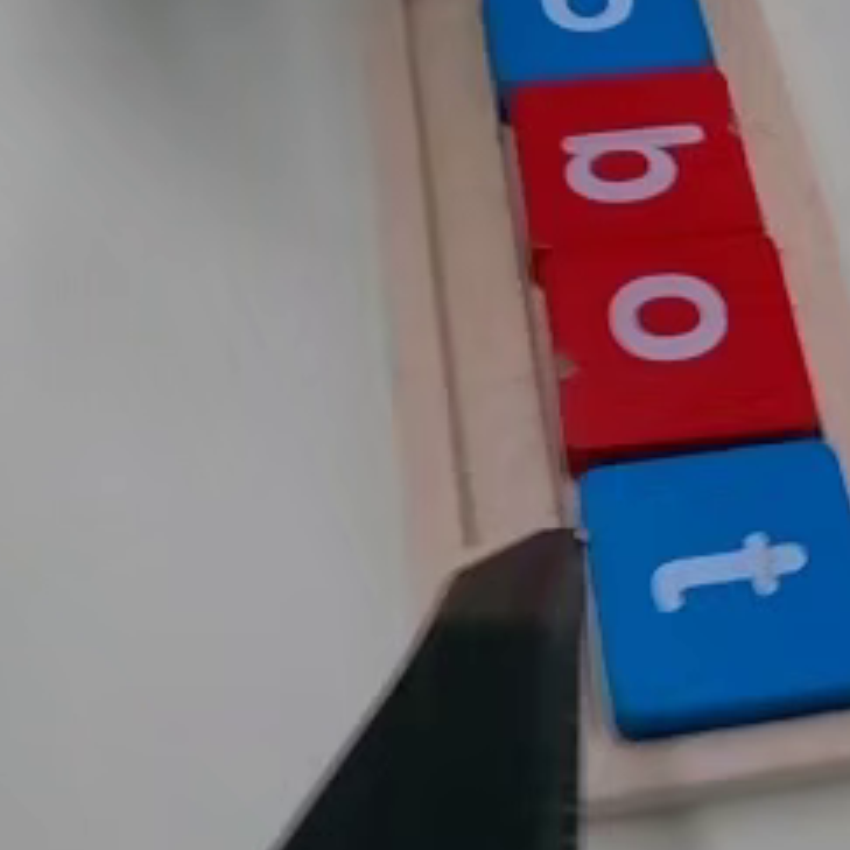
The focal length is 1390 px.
Question: To tow the blue block near (x=736, y=599) toward the nearer side edge of the picture, do you pull it left?
Answer: No

Question: Which of the red block near (x=673, y=337) or the blue block near (x=736, y=599) survives longer if the picture is cropped downward from its top?
Answer: The blue block

